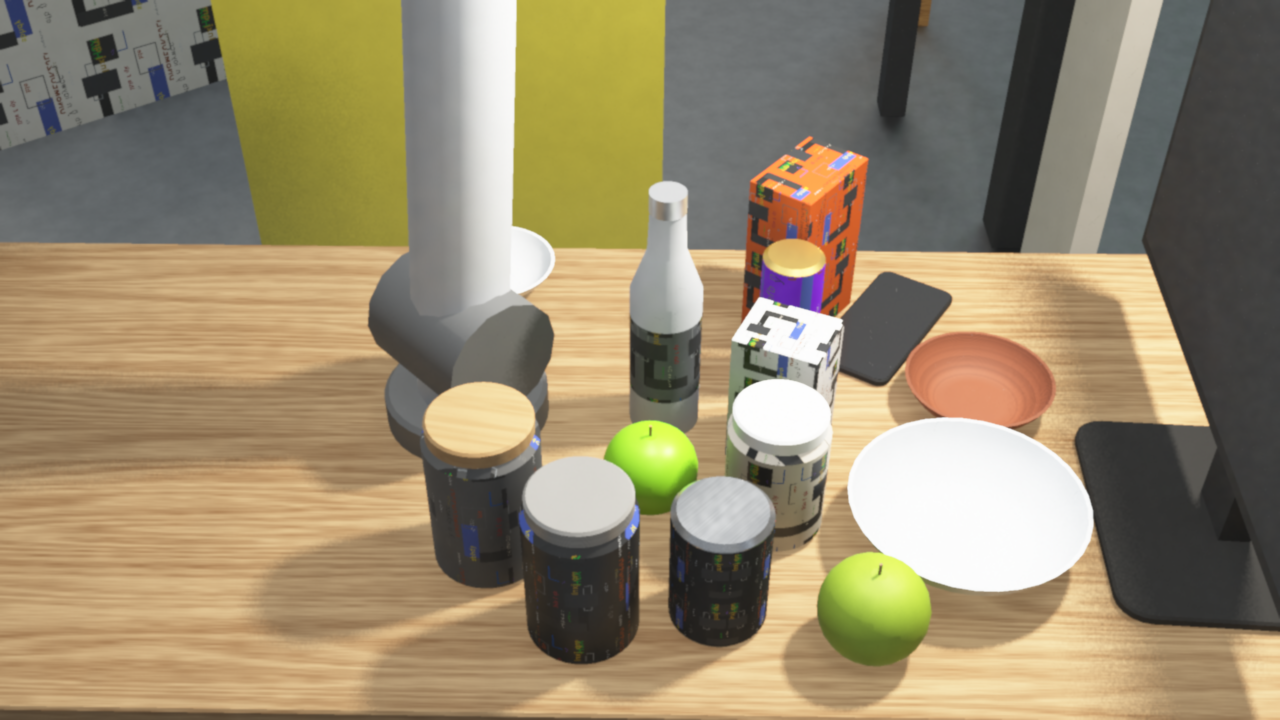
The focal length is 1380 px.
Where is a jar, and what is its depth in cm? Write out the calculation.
Position in the image: (479, 480)
Opposite edges: (477, 382), (489, 587)
Size in pixels = sqrt((489 - 477)^2 + (587 - 382)^2) = 205 px
Physical size: about 15.7 cm
Distance = focal length * physical size / size in pixels = 1380 * 15.7 / 205 = 105.7 cm
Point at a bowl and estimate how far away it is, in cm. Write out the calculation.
Position in the image: (980, 379)
Opposite edges: (905, 367), (1055, 390)
Size in pixels = sqrt((1055 - 905)^2 + (390 - 367)^2) = 152 px
Physical size: about 13.0 cm
Distance = focal length * physical size / size in pixels = 1380 * 13.0 / 152 = 118.0 cm
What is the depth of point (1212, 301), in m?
1.09
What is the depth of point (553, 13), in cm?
214.1
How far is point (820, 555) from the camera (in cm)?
108.4
